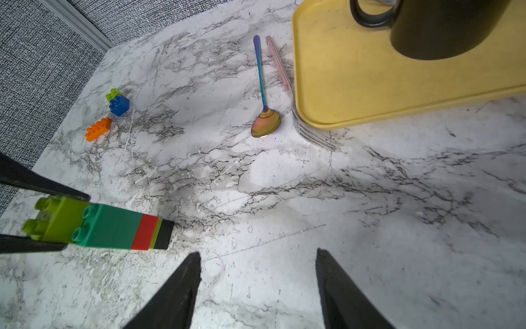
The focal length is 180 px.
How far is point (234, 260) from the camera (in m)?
0.191
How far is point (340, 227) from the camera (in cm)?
16.3
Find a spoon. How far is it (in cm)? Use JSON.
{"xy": [267, 122], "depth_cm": 22.3}
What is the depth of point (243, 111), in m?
0.270
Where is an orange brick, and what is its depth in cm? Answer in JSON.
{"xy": [99, 128], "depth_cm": 42.3}
